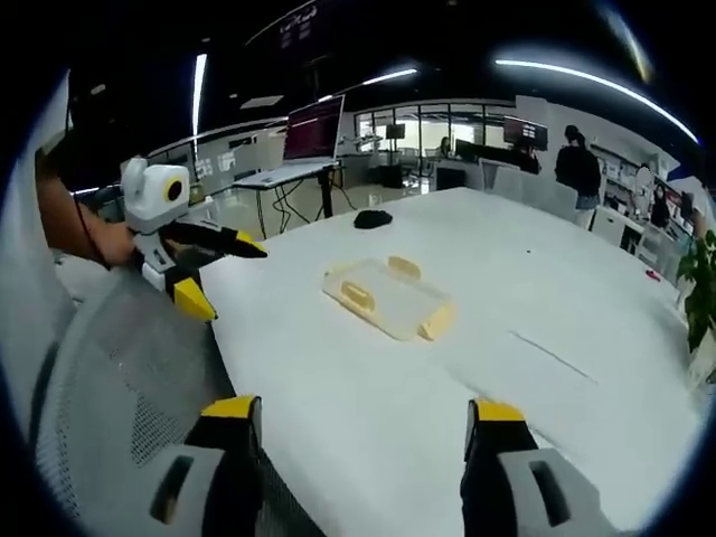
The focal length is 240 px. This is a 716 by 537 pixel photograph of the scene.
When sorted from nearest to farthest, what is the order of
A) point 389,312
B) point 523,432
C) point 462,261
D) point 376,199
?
point 523,432 → point 389,312 → point 462,261 → point 376,199

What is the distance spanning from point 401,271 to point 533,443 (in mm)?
320

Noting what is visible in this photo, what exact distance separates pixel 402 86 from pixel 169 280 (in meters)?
6.001

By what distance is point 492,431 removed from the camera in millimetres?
67

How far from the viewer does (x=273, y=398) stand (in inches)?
8.10

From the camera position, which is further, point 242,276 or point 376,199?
point 376,199

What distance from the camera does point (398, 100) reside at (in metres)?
4.125

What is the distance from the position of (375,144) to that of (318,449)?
17.945 ft

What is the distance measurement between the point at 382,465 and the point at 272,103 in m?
6.071

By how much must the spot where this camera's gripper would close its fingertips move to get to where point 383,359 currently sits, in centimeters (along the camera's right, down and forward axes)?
(1.4, 2.4, 11.6)

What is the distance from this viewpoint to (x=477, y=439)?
2.63 inches

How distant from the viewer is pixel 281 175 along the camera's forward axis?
63.2 cm

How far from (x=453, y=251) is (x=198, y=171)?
5.862 meters

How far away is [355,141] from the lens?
452.6 centimetres

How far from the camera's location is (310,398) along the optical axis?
0.678 ft

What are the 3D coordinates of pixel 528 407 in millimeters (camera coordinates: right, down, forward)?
(167, 121, 165)

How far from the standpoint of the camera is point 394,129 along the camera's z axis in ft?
13.539

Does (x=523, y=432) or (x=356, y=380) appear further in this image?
(x=356, y=380)

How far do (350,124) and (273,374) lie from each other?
6202 millimetres

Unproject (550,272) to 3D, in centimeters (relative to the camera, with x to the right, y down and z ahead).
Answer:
(38.4, -2.7, 35.9)

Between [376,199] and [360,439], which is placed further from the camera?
[376,199]

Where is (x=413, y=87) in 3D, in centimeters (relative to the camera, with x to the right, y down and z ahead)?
(120.9, -446.6, 380.7)

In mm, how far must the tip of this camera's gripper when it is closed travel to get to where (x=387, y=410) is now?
88

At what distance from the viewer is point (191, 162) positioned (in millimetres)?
3911

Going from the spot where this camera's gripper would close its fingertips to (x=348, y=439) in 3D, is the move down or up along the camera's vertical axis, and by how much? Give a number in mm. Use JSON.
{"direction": "down", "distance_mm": 76}

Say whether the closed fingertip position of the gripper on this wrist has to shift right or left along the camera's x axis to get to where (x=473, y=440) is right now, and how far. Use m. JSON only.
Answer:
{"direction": "right", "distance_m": 0.032}

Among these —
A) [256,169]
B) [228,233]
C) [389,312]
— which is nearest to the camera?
[228,233]
